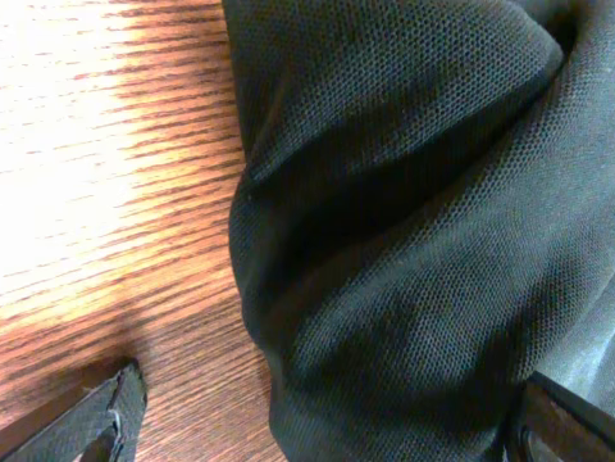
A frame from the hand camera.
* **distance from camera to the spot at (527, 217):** 3.2 inches
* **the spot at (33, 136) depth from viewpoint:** 3.0 inches
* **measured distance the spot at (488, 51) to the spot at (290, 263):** 2.1 inches
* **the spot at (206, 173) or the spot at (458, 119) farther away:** the spot at (206, 173)
